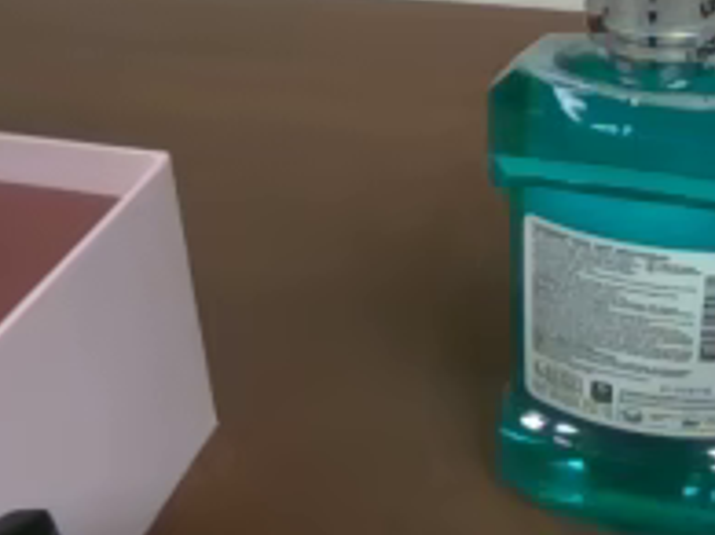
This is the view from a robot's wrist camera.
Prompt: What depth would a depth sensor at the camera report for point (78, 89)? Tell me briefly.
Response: In camera coordinates, point (78, 89) has a depth of 58 cm.

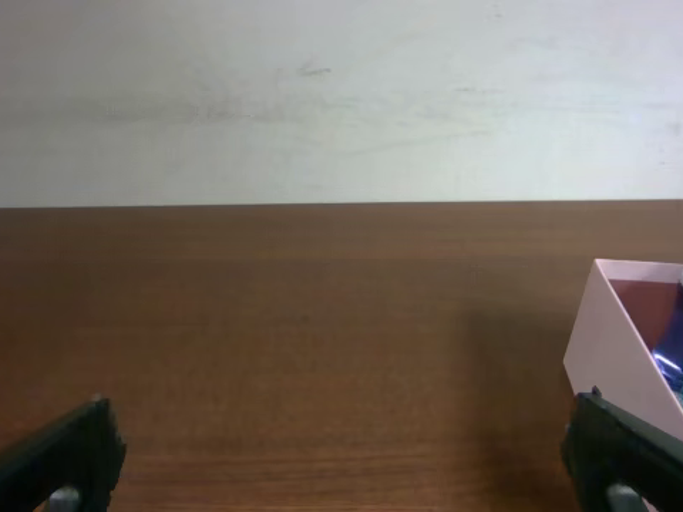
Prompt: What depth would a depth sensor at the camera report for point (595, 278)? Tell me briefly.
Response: In camera coordinates, point (595, 278) has a depth of 30 cm.

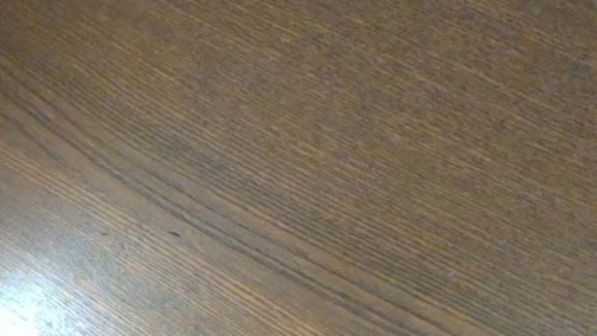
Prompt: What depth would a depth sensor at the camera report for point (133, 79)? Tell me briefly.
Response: In camera coordinates, point (133, 79) has a depth of 27 cm.

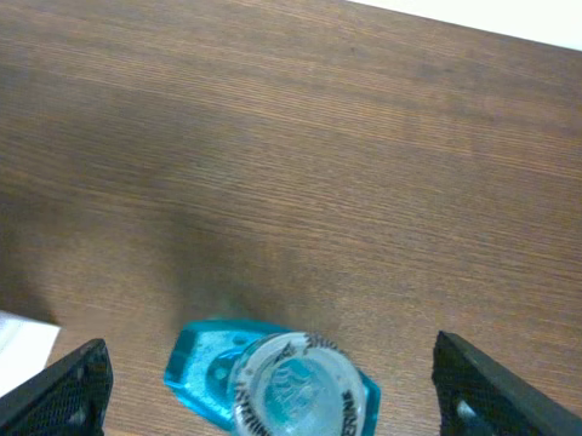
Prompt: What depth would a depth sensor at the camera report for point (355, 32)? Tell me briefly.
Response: In camera coordinates, point (355, 32) has a depth of 37 cm.

